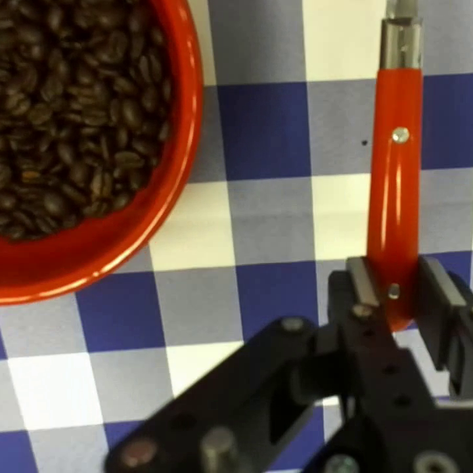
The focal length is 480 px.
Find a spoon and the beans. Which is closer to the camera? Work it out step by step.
Spoon: at (394, 177), depth ≈ 15.3 cm
Beans: at (27, 112), depth ≈ 19.9 cm
Comparison: 15.3 < 19.9
Answer: spoon
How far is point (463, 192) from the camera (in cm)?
23.8
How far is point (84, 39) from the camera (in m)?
0.189
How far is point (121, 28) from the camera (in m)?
0.180
